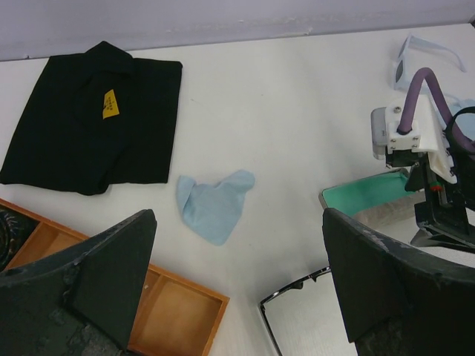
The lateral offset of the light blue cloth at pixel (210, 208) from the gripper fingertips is 0.04 m to the left.
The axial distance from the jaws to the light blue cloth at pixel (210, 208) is 0.16 m.
